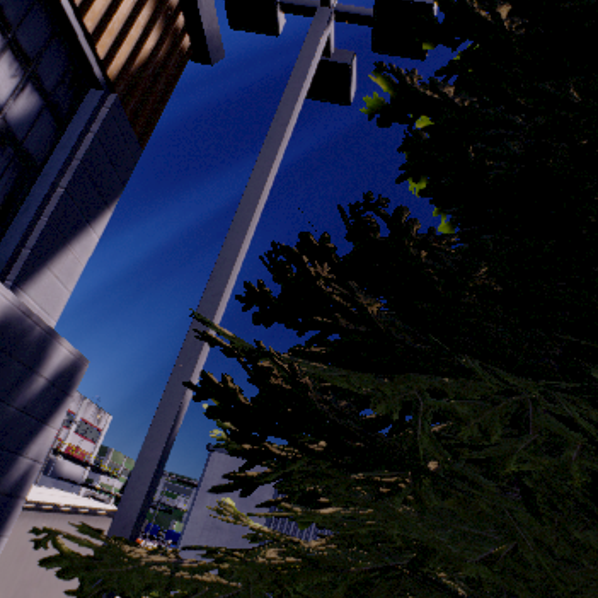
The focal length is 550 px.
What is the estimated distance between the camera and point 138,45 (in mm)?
3647

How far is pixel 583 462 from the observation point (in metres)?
2.60

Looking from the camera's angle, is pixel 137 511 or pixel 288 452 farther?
pixel 137 511

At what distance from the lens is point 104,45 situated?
3.30 meters

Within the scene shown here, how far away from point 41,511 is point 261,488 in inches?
316

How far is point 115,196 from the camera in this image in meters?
3.72

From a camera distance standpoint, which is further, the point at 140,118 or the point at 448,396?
the point at 140,118

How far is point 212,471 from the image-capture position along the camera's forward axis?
21.9 feet

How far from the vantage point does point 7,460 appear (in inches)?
112

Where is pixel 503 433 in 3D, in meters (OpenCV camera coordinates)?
(1.27, 0.84, 3.28)

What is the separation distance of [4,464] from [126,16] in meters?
2.69

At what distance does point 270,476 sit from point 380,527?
1208 millimetres

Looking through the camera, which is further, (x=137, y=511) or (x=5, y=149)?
(x=137, y=511)

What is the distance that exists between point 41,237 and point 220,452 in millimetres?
4313

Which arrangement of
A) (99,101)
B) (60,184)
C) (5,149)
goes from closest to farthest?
1. (5,149)
2. (60,184)
3. (99,101)

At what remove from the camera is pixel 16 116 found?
293 cm

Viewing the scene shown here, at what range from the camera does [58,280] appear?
330 cm

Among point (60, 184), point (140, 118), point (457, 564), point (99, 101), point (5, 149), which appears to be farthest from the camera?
point (140, 118)

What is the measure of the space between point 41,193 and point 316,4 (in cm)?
468

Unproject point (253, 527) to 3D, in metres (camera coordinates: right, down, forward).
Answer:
(-0.40, 2.02, 4.65)

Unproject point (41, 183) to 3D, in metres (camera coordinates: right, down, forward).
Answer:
(-1.44, -0.63, 3.15)

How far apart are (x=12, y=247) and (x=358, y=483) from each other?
2283mm

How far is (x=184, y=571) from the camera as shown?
3.16m
